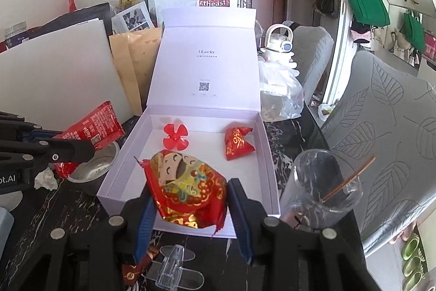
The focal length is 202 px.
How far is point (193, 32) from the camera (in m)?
0.444
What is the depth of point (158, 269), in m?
0.198
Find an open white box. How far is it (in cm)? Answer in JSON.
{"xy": [269, 166], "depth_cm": 26.8}
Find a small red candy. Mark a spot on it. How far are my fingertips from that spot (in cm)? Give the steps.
Where the fingertips would meet: pixel (193, 184), depth ≈ 12.9 cm
Small red candy: pixel (238, 143), depth ≈ 34.4 cm
Ahead = object depth − fingertip depth = 34.4 − 12.9 = 21.5 cm
Right of the fingertips ≈ 7.9 cm
Down from the fingertips ≈ -1.1 cm
Distance = √(ahead² + right² + down²) = √(21.5² + 7.9² + (-1.1)²) = 22.9 cm
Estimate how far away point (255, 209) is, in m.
0.084
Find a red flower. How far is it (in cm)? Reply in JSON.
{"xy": [176, 136], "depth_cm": 36.3}
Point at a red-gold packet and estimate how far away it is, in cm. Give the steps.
Location: (187, 184)
Opposite edges: (149, 186), (226, 194)
Apparent size = √((226 − 149)² + (194 − 186)²) = 77 px
Real size ≈ 4.1 cm
Depth = focal length × real size ÷ apparent size = 202 × 4.1 ÷ 77 = 10.8 cm
